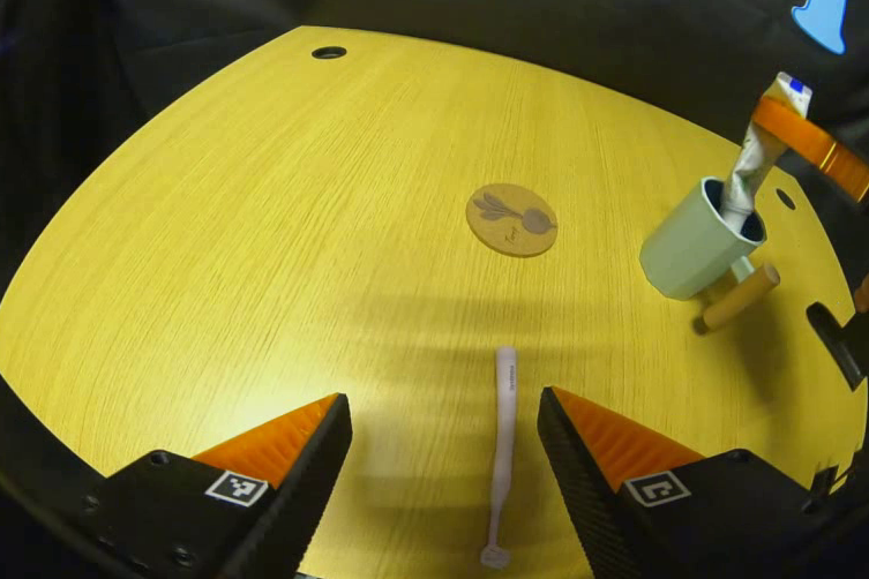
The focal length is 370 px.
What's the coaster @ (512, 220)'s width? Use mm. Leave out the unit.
74
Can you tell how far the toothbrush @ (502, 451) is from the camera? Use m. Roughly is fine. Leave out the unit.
0.17
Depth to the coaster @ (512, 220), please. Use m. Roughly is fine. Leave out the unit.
0.28
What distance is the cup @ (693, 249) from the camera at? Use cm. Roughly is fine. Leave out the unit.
24
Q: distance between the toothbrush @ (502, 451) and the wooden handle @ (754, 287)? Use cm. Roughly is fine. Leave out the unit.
22
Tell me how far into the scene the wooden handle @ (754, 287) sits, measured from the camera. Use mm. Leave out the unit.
199
